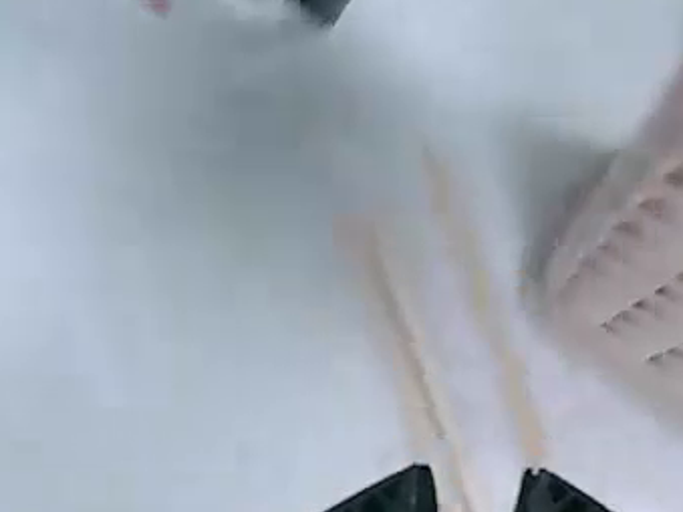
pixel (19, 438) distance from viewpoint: 0.279m
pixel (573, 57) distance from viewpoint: 0.309m
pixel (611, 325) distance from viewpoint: 0.251m
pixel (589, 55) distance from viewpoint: 0.309m
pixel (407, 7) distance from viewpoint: 0.315m
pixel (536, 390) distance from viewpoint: 0.281m
